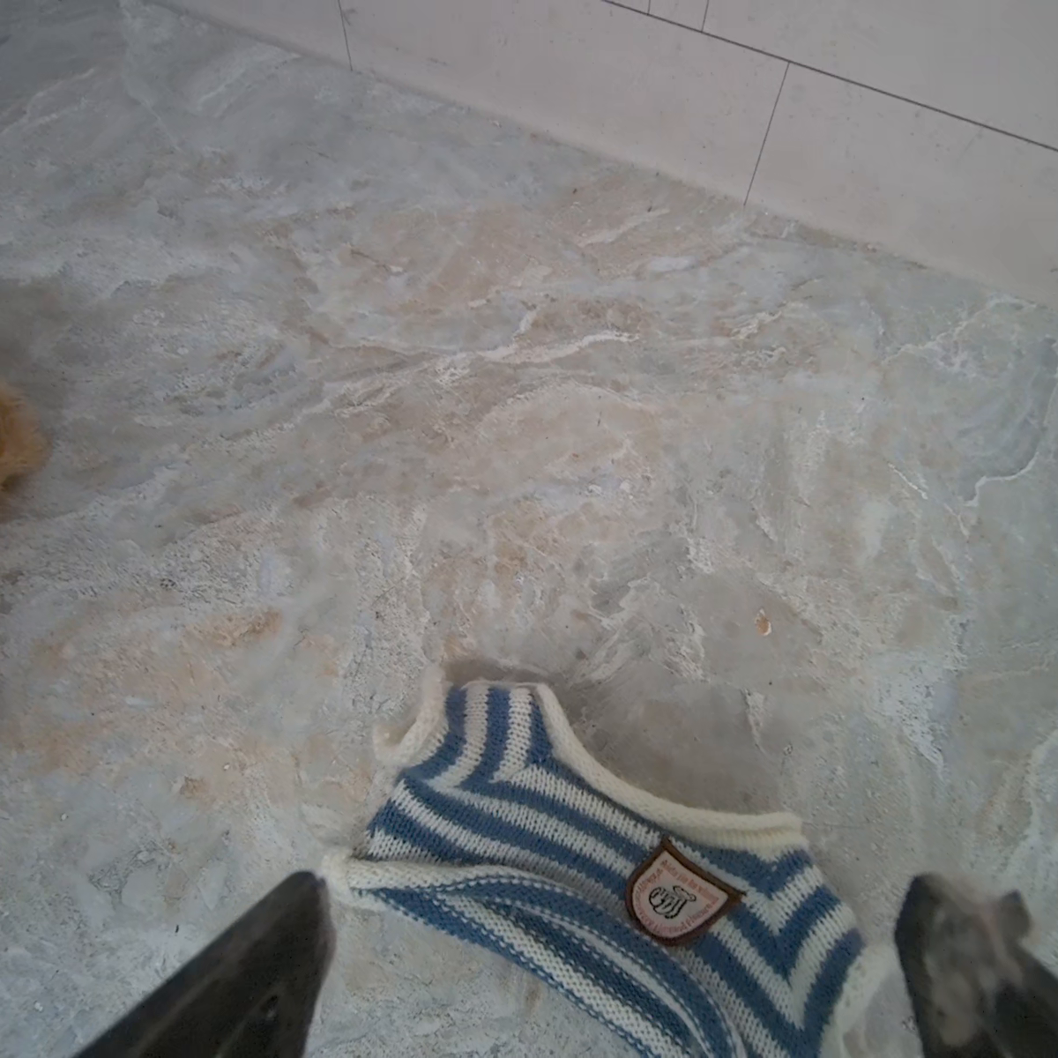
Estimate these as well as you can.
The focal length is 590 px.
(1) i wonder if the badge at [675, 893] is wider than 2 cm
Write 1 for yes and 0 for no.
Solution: 1
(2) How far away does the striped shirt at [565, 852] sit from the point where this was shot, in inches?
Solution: 8.6 in
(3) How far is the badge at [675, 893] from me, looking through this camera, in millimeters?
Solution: 212 mm
